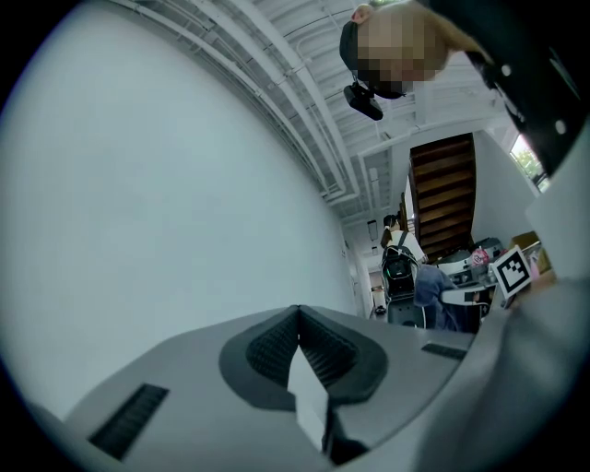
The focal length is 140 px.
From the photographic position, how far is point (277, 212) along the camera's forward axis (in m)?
0.759

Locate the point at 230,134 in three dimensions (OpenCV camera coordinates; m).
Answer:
(-0.326, -0.532, 0.585)

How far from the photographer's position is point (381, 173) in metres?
1.701

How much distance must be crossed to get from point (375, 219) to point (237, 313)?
3141 millimetres

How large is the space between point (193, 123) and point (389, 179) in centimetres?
237.9

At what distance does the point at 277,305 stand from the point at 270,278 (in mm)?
112

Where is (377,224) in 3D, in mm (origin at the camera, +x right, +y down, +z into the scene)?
(1932, -295, 2952)

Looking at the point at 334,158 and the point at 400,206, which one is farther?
the point at 400,206

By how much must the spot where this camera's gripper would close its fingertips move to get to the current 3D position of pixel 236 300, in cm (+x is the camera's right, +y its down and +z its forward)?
(-18.2, 13.6, 27.1)

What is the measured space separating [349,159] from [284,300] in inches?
60.51

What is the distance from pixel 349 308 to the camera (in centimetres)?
157.0

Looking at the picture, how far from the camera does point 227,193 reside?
0.483 meters

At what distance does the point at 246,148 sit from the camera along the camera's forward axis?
2.208 feet

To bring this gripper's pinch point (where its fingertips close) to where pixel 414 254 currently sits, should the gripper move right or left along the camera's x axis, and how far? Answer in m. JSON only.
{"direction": "right", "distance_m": 0.977}

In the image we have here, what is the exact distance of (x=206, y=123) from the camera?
45.5 centimetres

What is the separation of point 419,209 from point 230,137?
103.26 inches

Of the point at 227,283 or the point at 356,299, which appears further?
the point at 356,299

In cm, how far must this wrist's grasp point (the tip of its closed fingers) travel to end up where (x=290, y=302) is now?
56.4

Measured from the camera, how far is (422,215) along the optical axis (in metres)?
1.800

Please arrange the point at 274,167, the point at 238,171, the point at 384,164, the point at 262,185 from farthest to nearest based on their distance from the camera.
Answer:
the point at 384,164, the point at 274,167, the point at 262,185, the point at 238,171

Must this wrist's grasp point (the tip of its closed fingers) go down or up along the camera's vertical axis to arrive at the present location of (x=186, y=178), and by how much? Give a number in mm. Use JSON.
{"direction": "up", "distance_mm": 235}

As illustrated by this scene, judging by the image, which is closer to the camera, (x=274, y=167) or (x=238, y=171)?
(x=238, y=171)

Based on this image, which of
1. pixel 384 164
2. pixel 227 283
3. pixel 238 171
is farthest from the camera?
pixel 384 164

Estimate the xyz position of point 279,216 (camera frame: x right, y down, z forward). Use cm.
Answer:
(-8.2, -11.8, 77.4)

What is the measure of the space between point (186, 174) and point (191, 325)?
42.6 centimetres

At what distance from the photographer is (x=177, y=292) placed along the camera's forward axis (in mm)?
253

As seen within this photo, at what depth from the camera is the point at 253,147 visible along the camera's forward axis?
0.732m
